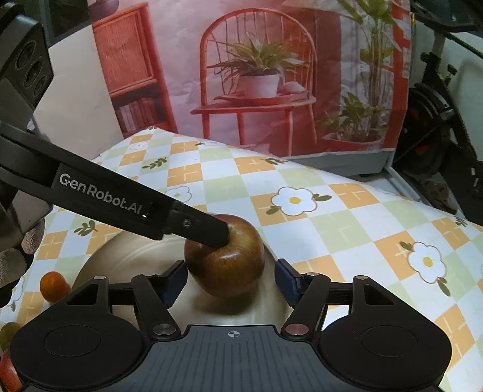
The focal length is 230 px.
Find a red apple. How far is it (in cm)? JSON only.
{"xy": [228, 271], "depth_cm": 12.8}
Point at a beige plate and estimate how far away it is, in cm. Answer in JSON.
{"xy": [129, 255], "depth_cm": 21.9}
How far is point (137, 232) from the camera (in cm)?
8.4
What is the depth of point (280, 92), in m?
0.711
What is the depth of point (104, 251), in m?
0.210
